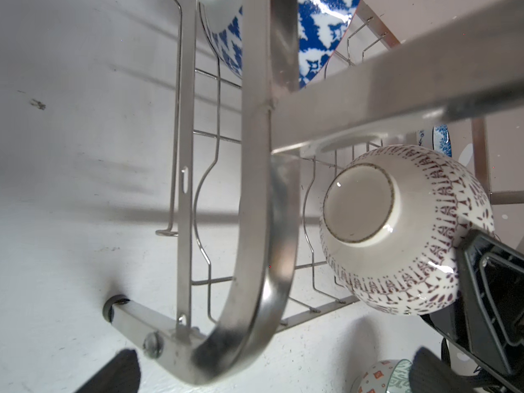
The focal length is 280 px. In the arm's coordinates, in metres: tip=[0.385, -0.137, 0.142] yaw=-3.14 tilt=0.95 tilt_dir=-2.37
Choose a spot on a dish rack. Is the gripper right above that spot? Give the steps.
Dish rack: at (264, 237)
Where the gripper would land: (129, 305)
Offset right in the picture ≈ -0.023 m (measured in the arm's xy plane; from this camera angle, the point appears right of the landing spot)
Offset up in the picture ≈ 0.038 m
Picture right, in the arm's axes = (cos(yaw), sin(yaw)) = (cos(-3.14), sin(-3.14)) = (-1.000, -0.002)
Picture up, in the arm's axes = (-sin(yaw), cos(yaw)) = (0.002, -1.000)
Move = offset right * picture right + offset up * picture up = -0.023 * (-1.000, -0.002) + 0.038 * (0.002, -1.000) = (0.023, -0.038) m
Target = tip + move = (0.385, -0.137) + (0.023, -0.038) = (0.408, -0.175) m
Distance to move = sqrt(0.023^2 + (-0.038)^2) = 0.044 m
Lined up (within 0.02 m)? 0.044 >= 0.02, so no
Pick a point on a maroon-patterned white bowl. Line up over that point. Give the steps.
Maroon-patterned white bowl: at (402, 229)
Where the gripper would land: (129, 305)
Offset right in the picture ≈ 0.092 m
Offset up in the picture ≈ 0.044 m
Picture right, in the arm's axes = (cos(yaw), sin(yaw)) = (cos(-3.14), sin(-3.14)) = (-1.000, -0.002)
Picture up, in the arm's axes = (-sin(yaw), cos(yaw)) = (0.002, -1.000)
Move = offset right * picture right + offset up * picture up = 0.092 * (-1.000, -0.002) + 0.044 * (0.002, -1.000) = (-0.092, -0.044) m
Target = tip + move = (0.385, -0.137) + (-0.092, -0.044) = (0.293, -0.181) m
Distance to move = sqrt((-0.092)^2 + (-0.044)^2) = 0.102 m
Lined up already (within 0.02 m)? 0.102 >= 0.02, so no
